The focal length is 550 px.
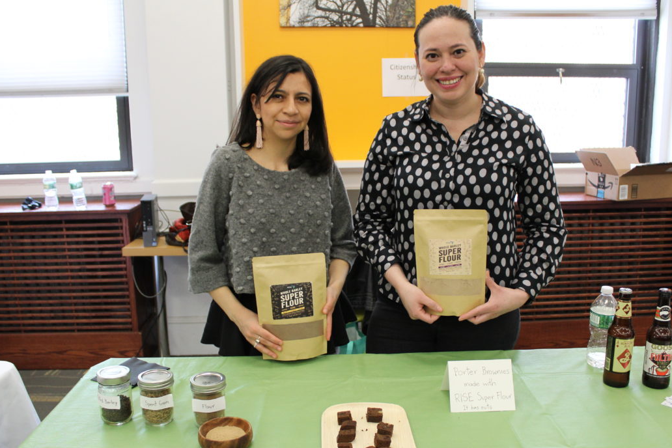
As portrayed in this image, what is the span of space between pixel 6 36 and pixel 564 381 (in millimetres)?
3371

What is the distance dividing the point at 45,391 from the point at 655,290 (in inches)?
128

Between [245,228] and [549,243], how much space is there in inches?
31.2

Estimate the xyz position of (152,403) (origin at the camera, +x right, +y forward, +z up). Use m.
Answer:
(-0.37, 1.11, -0.36)

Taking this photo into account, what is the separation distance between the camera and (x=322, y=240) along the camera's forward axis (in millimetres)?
1515

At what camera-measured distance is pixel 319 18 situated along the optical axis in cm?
296

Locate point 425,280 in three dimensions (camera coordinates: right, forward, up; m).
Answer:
(0.21, 1.30, -0.14)

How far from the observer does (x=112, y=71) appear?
321cm

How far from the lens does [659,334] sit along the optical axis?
118 centimetres

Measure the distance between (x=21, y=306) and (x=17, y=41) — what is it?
4.90 feet

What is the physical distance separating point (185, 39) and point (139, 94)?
19.3 inches

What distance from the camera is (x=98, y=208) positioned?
286cm

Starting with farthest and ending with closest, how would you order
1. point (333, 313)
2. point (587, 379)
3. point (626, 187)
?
1. point (626, 187)
2. point (333, 313)
3. point (587, 379)

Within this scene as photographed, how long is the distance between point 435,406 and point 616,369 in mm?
433

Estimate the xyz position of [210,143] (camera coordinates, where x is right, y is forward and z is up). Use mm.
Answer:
(-673, 2974, 430)

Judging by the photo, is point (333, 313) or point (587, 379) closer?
point (587, 379)

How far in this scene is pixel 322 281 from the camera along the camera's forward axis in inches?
53.4

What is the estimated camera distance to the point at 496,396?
1182 mm

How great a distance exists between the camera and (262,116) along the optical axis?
147 centimetres

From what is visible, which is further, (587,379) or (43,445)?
(587,379)

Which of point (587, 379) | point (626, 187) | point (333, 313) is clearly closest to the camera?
point (587, 379)

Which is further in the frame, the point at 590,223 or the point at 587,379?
the point at 590,223

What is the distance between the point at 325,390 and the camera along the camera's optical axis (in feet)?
4.14
